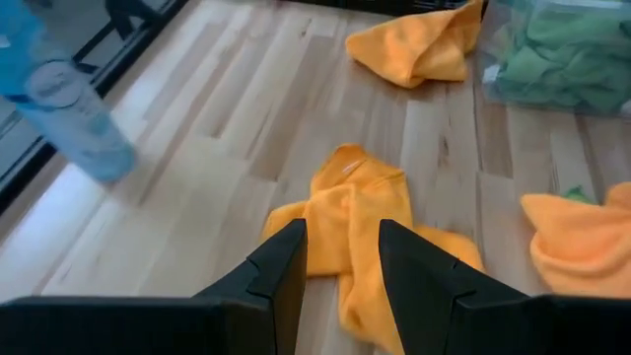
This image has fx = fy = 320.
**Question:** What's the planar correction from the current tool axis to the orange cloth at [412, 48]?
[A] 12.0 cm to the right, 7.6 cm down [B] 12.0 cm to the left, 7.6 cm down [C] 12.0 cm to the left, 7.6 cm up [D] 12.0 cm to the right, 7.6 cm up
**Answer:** D

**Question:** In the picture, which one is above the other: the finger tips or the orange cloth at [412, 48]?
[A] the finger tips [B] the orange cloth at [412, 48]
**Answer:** B

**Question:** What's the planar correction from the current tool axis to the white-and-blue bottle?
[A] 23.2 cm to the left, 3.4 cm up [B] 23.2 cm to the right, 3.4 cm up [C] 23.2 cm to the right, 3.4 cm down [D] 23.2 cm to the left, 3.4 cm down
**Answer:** A

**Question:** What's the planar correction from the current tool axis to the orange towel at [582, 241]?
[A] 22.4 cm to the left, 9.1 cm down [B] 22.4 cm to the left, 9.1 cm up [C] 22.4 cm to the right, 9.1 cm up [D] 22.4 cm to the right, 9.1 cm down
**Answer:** D

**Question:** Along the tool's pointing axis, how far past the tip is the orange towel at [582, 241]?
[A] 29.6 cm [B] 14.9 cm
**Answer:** B

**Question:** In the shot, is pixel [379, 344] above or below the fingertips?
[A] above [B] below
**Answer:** B

